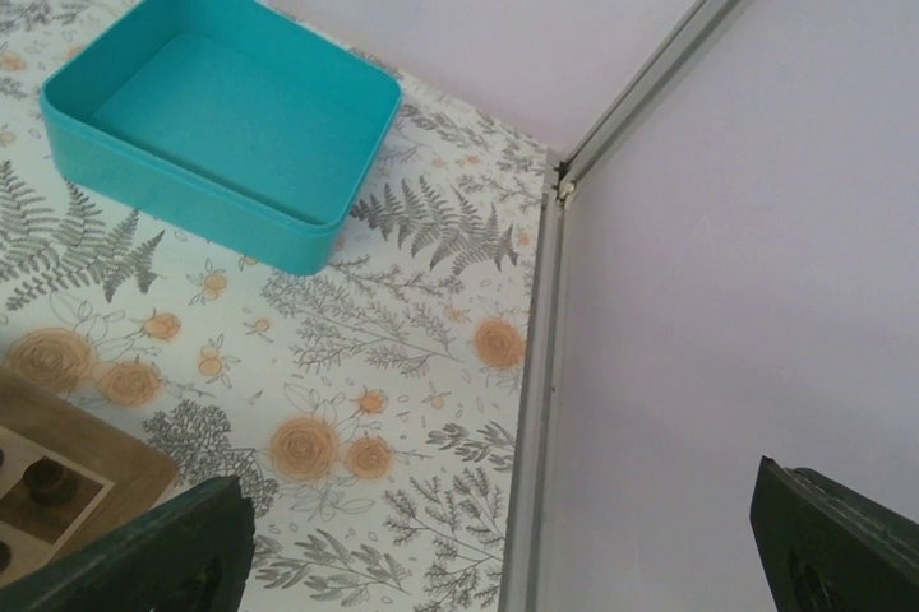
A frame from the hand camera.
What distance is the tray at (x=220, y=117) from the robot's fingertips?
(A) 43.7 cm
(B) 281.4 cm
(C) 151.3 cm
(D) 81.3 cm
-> A
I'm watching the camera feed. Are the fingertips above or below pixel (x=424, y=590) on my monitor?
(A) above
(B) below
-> A
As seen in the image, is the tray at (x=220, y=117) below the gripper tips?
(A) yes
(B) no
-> B
